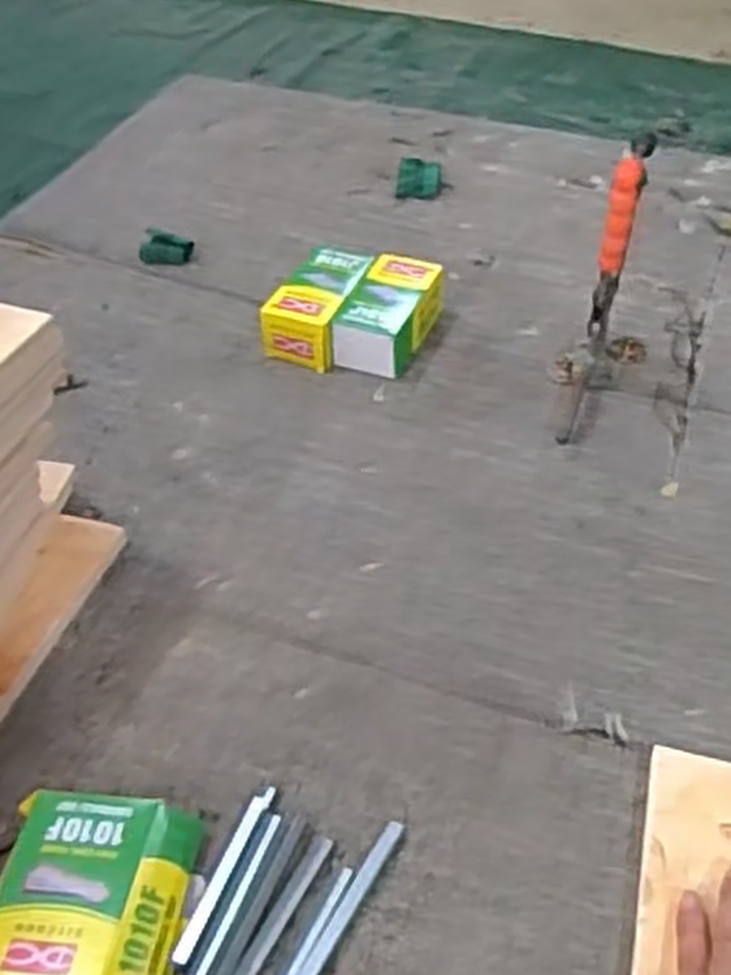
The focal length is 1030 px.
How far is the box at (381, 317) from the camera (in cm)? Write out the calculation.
Edges: (422, 259), (353, 371)
Actual span ≈ 12.2 cm
Span in the image = sqrt((422 - 353)^2 + (371 - 259)^2) = 132 px
Distance = focal length * actual span / span in the image = 1030 * 12.2 / 132 = 95.2 cm
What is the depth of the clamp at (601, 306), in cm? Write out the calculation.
Edges: (640, 134), (558, 443)
Actual span ≈ 26.6 cm
Span in the image = sqrt((640 - 558)^2 + (443 - 134)^2) = 320 px
Distance = focal length * actual span / span in the image = 1030 * 26.6 / 320 = 85.6 cm
